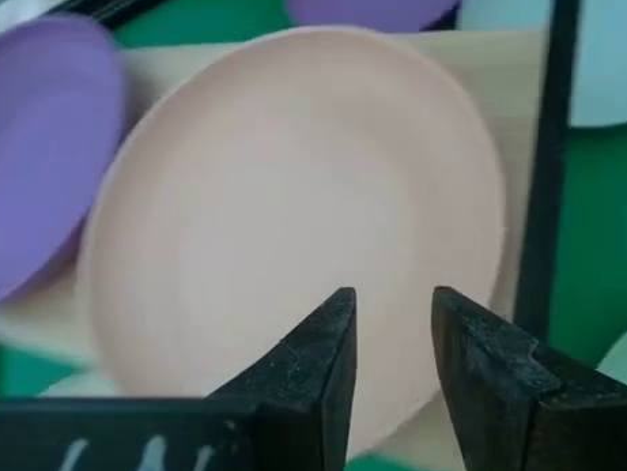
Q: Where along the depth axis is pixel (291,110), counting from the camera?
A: It's about 22.7 centimeters away.
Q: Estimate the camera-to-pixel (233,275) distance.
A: The depth is 21.8 centimeters.
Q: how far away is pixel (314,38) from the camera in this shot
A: It's about 20.6 centimeters away.
